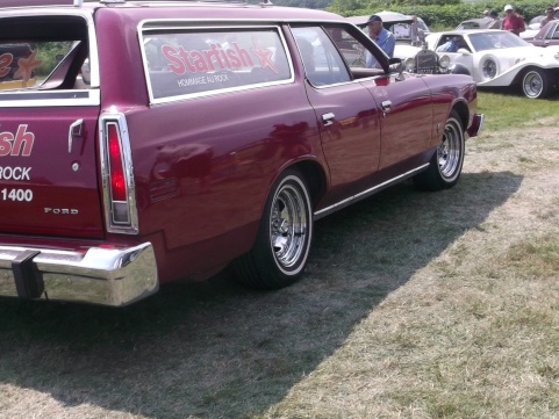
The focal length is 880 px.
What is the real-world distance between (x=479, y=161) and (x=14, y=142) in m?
6.20

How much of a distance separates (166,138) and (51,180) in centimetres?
56

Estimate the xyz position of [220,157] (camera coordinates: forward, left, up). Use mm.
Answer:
(4335, 293, 258)

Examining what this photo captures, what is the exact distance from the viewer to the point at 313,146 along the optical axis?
5263 millimetres

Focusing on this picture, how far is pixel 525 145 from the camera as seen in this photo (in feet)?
33.3

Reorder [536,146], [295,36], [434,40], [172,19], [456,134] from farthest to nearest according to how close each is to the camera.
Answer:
[434,40], [536,146], [456,134], [295,36], [172,19]

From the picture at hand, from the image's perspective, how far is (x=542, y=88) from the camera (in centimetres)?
1539

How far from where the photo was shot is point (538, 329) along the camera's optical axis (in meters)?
4.43

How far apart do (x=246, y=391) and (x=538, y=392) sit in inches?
47.7

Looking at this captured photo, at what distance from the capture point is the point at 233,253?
4.58 m

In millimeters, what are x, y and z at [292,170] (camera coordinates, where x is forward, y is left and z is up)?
(5169, -73, 231)

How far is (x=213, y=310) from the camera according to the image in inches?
193

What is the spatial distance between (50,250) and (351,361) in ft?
4.83

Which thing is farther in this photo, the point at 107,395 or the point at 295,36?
the point at 295,36

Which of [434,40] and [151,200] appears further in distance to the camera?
[434,40]

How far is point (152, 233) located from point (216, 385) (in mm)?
733

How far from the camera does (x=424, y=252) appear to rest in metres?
5.91

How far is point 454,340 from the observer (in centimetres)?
433

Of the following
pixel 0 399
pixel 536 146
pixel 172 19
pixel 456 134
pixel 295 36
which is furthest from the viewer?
pixel 536 146

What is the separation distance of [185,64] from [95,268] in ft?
4.29

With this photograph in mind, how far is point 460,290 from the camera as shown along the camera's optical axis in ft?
16.7

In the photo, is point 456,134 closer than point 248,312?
No

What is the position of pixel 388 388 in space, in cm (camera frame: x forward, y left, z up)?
(382, -46, -76)
